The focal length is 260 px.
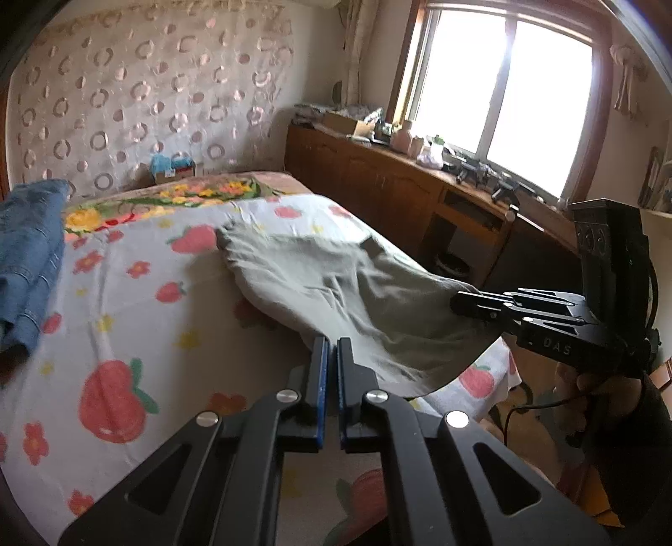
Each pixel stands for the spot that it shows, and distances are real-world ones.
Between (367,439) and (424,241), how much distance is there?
4.755 feet

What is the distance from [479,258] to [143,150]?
2.483 m

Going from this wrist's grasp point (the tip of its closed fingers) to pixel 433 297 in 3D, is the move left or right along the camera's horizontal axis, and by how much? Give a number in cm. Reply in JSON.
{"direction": "right", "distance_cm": 8.6}

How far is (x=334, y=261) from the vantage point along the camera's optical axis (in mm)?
322

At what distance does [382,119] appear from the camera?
5.595 ft

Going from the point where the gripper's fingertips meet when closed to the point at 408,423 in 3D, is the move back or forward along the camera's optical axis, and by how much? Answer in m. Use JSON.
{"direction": "back", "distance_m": 0.068}

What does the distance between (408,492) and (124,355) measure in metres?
0.245

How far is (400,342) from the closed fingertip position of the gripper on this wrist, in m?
0.097

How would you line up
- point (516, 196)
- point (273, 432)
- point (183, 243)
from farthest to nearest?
point (516, 196)
point (183, 243)
point (273, 432)

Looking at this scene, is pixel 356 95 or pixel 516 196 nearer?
pixel 516 196

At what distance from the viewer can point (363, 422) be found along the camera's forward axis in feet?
0.228

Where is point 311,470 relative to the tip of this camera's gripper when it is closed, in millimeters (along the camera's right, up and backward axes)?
(-15, -99, -13)

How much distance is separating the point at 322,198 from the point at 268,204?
0.122m

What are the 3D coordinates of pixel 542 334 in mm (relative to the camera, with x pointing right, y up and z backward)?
(127, -34, -116)

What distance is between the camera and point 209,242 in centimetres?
32.8

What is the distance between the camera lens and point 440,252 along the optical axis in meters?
1.609

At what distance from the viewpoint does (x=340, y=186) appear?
174.6 centimetres

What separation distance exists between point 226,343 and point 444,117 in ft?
6.471

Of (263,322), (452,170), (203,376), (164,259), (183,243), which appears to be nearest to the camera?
(203,376)

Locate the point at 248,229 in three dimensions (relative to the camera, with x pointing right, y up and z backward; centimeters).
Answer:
(-11.4, 6.6, -32.8)

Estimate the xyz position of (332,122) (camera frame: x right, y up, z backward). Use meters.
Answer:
(-0.007, 1.162, -1.666)

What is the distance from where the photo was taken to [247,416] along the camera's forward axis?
6.8 centimetres

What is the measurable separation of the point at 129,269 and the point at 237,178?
122.0 cm

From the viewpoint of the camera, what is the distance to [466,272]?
145.9cm

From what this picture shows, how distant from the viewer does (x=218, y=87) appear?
1.384m

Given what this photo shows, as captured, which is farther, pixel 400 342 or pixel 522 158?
pixel 522 158

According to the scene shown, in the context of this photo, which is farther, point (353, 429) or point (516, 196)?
point (516, 196)
